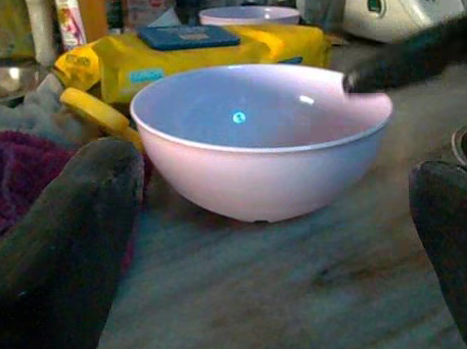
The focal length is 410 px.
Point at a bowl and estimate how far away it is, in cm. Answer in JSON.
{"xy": [262, 137], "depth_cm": 28.3}
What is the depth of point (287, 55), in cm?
39.8
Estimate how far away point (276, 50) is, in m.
0.40
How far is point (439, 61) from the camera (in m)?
0.19
